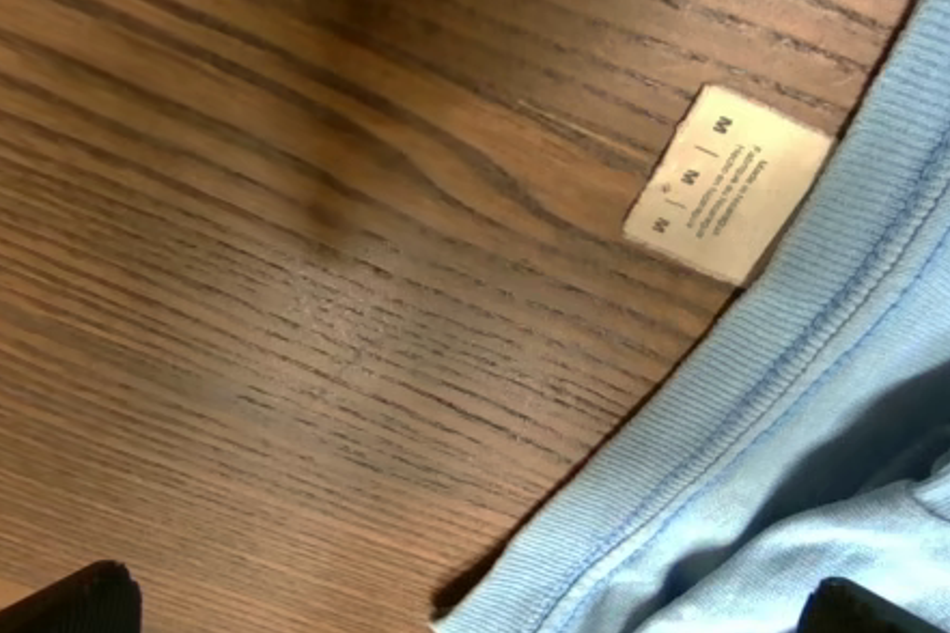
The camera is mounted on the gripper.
If this photo were flipped left-to-right, on which side would the white care label seen at (737, 171) appear, left or right? Answer: left
Viewed in portrait after a clockwise quarter-turn, does the blue cloth seen at (895, 438) lie toward the top or bottom? Answer: bottom
If an object at the centre and the white care label seen at (737, 171) were listed from right to left, would the white care label seen at (737, 171) be listed after or before the centre object? Answer: before
